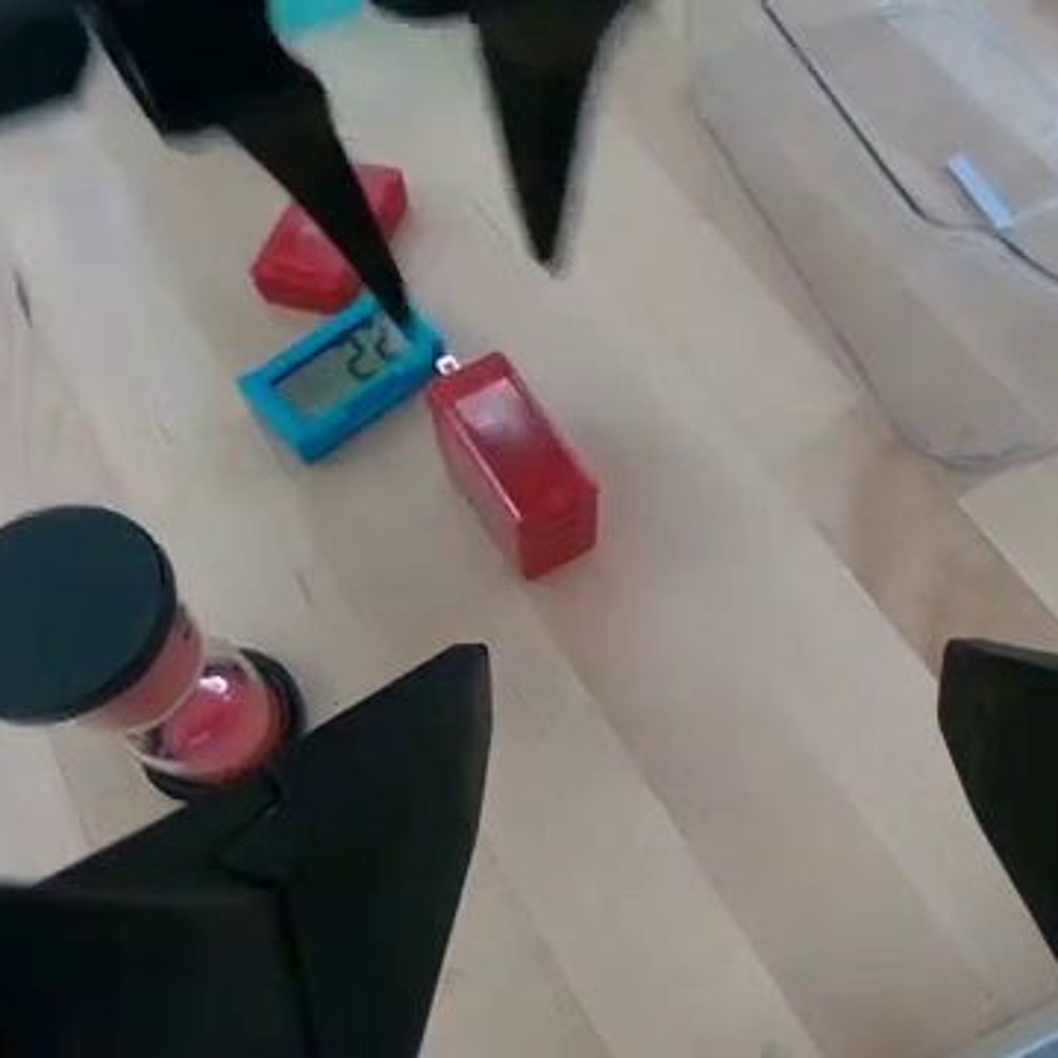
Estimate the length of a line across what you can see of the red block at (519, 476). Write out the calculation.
Physical size: about 6.9 cm
Edges: (447, 373), (575, 556)
Apparent size = sqrt((575 - 447)^2 + (556 - 373)^2) = 223 px
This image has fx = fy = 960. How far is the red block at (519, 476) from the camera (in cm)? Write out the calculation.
Depth = focal length * physical size / apparent size = 960 * 6.9 / 223 = 29.7 cm
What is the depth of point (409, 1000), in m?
0.079
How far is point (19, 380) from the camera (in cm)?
33.2
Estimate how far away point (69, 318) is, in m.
0.344
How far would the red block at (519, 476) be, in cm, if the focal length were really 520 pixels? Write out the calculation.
Depth = focal length * physical size / apparent size = 520 * 6.9 / 223 = 16.1 cm
